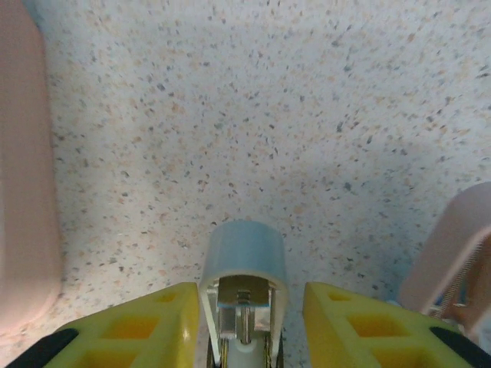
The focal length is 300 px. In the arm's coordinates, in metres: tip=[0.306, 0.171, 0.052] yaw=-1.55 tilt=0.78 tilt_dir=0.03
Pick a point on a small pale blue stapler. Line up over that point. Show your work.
Small pale blue stapler: pixel (244, 257)
Spot straight below the gripper: (251, 298)
Error right in the picture ≈ -0.001 m
Error up in the picture ≈ 0.010 m
Picture right, in the arm's axes = (cos(yaw), sin(yaw)) = (cos(-1.55), sin(-1.55)) = (0.021, -1.000)
Picture up, in the arm's axes = (-sin(yaw), cos(yaw)) = (1.000, 0.021)
Move = error right × picture right + error up × picture up = -0.001 × (0.021, -1.000) + 0.010 × (1.000, 0.021) = (0.010, 0.001) m
Goal = tip + move = (0.306, 0.171) + (0.010, 0.001) = (0.316, 0.172) m
Distance to move = √(0.010² + 0.001²) = 0.010 m
Lined up already (within 0.02 m)? 0.010 < 0.02, so yes
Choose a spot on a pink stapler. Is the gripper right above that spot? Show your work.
Pink stapler: pixel (459, 253)
Spot straight below the gripper: (251, 298)
Error right in the picture ≈ 0.058 m
Error up in the picture ≈ 0.012 m
Picture right, in the arm's axes = (cos(yaw), sin(yaw)) = (cos(-1.55), sin(-1.55)) = (0.021, -1.000)
Picture up, in the arm's axes = (-sin(yaw), cos(yaw)) = (1.000, 0.021)
Move = error right × picture right + error up × picture up = 0.058 × (0.021, -1.000) + 0.012 × (1.000, 0.021) = (0.013, -0.058) m
Goal = tip + move = (0.306, 0.171) + (0.013, -0.058) = (0.319, 0.113) m
Distance to move = √(0.013² + (-0.058)²) = 0.059 m
Lined up (within 0.02 m)? 0.059 ≥ 0.02, so no
